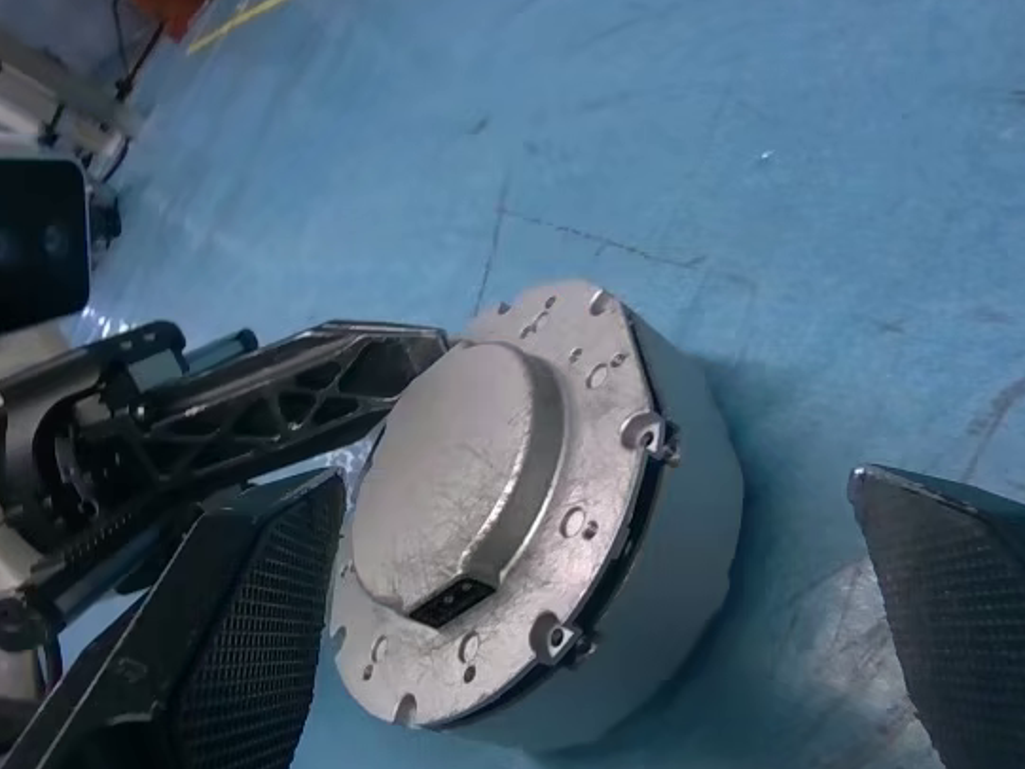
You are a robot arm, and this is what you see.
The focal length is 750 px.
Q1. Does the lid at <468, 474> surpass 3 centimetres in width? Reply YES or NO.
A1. YES

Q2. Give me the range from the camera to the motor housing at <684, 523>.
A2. 13.1 centimetres

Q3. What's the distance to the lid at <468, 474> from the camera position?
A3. 13.7 centimetres

